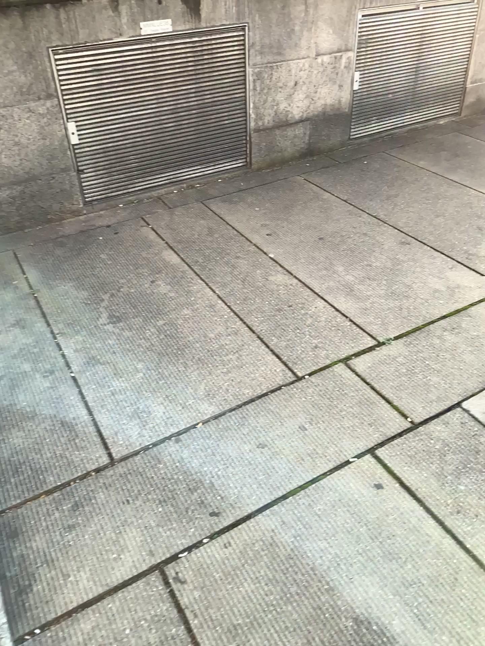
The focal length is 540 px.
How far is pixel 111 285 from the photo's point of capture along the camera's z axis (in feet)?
8.63

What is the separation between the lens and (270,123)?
145 inches

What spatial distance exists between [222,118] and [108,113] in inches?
30.3

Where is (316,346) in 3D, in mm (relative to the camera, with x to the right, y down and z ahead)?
(305, 122, 2199)

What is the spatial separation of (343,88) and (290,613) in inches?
137

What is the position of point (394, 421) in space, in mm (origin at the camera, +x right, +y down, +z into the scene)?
(528, 365, 1855)

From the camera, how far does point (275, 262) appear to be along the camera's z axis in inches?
108

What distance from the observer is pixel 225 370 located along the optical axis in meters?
2.10

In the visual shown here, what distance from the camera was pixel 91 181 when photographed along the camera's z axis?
10.7ft

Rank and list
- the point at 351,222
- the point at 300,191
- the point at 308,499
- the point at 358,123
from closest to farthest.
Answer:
the point at 308,499 < the point at 351,222 < the point at 300,191 < the point at 358,123

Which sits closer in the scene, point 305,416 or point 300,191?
point 305,416

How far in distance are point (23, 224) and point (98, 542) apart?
7.14ft

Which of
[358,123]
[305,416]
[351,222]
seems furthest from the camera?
[358,123]

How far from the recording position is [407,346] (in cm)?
215

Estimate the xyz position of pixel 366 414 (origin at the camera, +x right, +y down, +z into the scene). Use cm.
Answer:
(44, 35, 189)

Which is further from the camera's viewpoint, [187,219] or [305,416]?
[187,219]

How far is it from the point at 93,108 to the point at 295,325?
1779 mm

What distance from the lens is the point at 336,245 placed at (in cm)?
287

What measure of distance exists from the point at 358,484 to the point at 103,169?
245 cm

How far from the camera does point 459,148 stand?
3947mm

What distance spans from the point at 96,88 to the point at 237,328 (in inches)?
66.1

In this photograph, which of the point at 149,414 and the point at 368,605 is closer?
the point at 368,605

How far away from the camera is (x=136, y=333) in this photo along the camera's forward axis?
2311 mm
